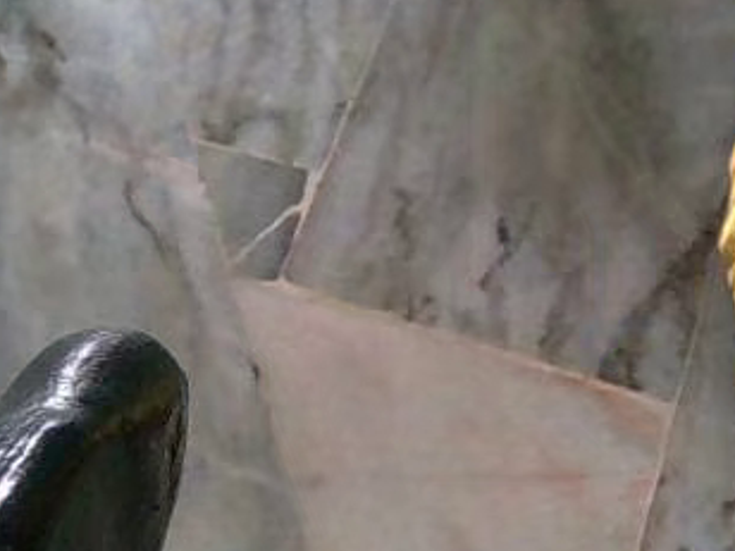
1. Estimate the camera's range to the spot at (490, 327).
0.683 m
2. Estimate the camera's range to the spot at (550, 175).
0.720 m
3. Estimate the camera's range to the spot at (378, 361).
0.681 m
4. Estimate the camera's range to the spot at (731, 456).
0.638 m
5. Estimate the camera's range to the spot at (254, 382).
0.682 m
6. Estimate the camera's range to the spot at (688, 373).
0.660 m
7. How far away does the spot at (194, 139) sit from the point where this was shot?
0.754 m
